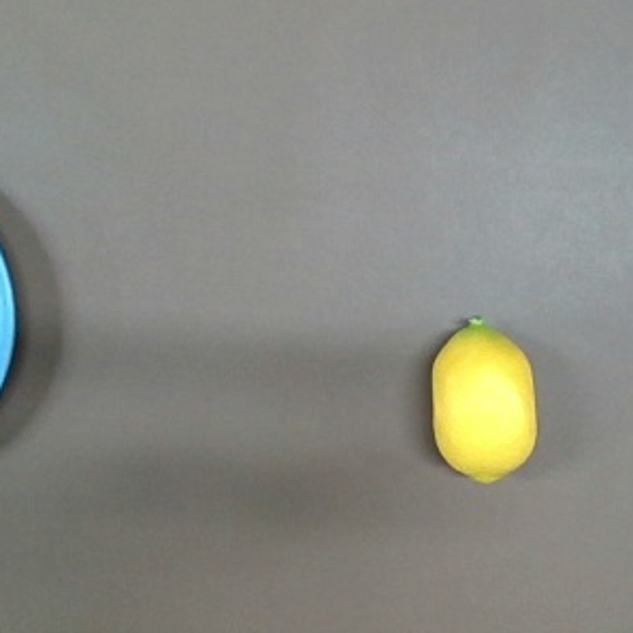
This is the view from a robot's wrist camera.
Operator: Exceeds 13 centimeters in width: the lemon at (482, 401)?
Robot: No.
